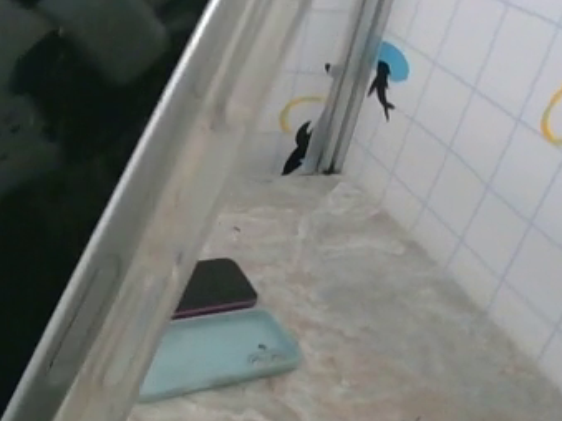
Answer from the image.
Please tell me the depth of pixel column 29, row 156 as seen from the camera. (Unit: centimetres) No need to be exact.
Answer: Approximately 9 centimetres.
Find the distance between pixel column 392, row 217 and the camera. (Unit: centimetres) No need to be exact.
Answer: Approximately 83 centimetres.
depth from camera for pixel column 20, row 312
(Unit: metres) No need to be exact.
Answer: Approximately 0.08 metres.
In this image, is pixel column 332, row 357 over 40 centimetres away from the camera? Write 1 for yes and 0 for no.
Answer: 1
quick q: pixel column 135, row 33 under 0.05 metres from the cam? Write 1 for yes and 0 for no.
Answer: 0
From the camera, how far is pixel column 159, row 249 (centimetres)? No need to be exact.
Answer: Approximately 8 centimetres.
